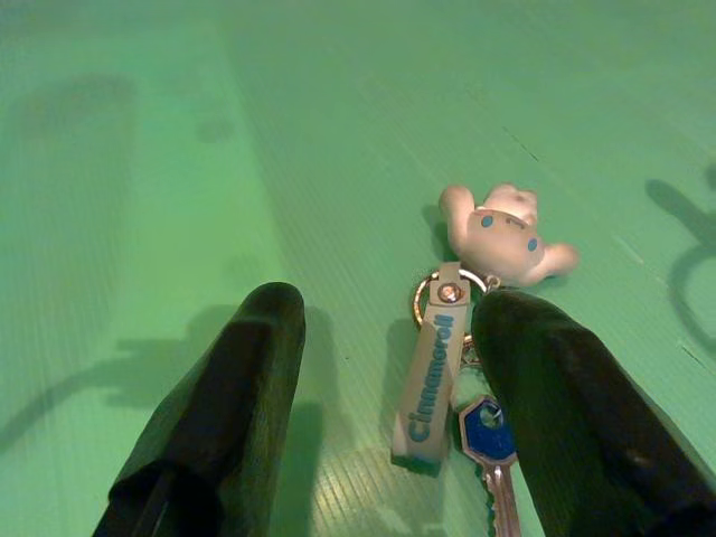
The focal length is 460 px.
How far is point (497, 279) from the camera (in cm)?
15.2
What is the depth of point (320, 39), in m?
0.264
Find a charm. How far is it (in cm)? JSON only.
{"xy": [496, 241], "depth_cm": 15.0}
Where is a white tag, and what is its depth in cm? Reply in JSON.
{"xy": [418, 435], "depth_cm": 12.9}
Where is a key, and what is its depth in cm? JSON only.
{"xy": [488, 444], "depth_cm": 12.9}
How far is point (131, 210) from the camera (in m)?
0.188
